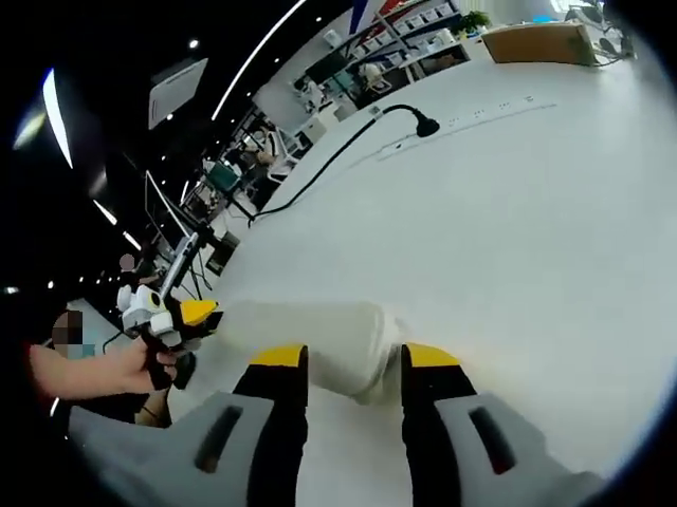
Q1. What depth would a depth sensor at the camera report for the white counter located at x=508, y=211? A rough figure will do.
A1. 0.14 meters

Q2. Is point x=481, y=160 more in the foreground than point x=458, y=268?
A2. no

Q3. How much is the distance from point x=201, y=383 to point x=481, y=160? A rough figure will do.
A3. 0.50 meters

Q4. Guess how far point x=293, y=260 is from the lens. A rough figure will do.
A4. 0.30 meters

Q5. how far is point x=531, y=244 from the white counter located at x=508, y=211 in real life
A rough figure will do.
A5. 0.04 meters

